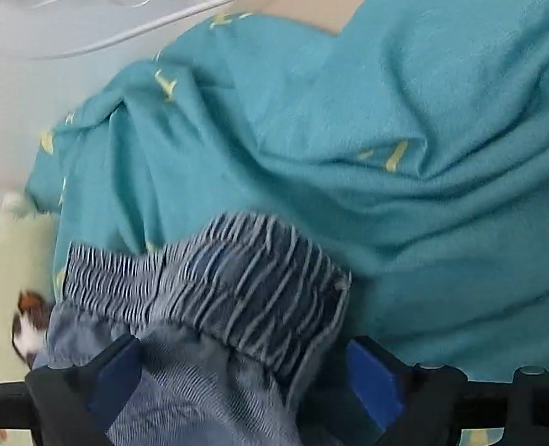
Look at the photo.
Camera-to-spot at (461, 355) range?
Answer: Around 141 millimeters
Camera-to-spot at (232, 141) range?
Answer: Around 236 millimeters
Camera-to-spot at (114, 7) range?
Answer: Around 394 millimeters
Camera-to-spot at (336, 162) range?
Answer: Around 181 millimeters
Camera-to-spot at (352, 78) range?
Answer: Around 182 millimeters
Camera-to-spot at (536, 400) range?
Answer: Around 78 millimeters
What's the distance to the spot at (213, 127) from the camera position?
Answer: Around 246 millimeters
